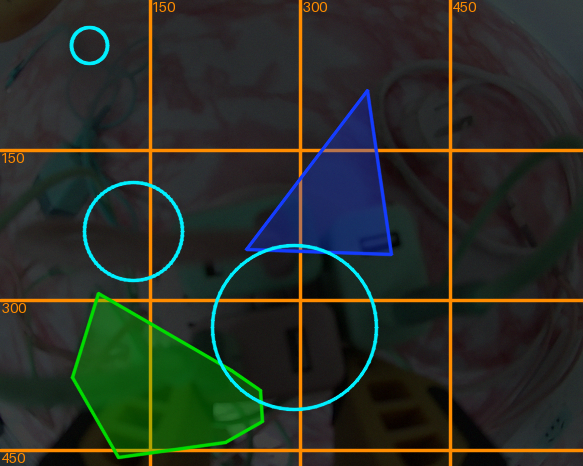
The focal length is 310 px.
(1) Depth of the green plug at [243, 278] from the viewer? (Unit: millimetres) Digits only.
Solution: 80
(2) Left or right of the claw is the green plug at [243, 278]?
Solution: left
